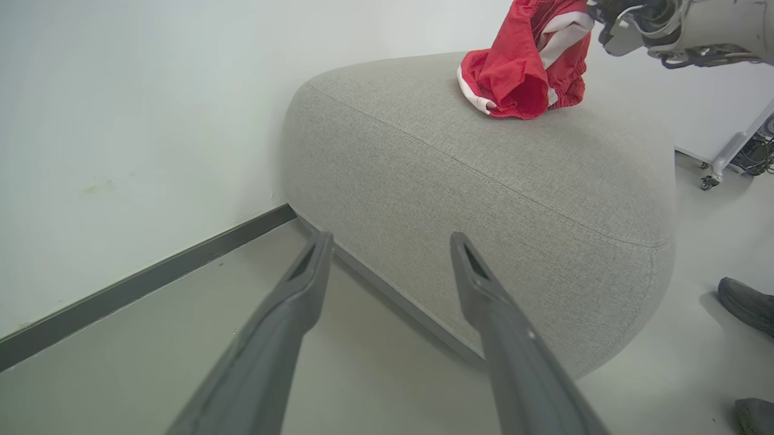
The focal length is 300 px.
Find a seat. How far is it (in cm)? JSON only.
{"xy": [484, 199], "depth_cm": 31.0}
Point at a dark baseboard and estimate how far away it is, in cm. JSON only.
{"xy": [145, 290], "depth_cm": 48.2}
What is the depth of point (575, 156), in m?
0.32
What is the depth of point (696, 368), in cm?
53.7
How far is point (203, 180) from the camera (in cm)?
47.2
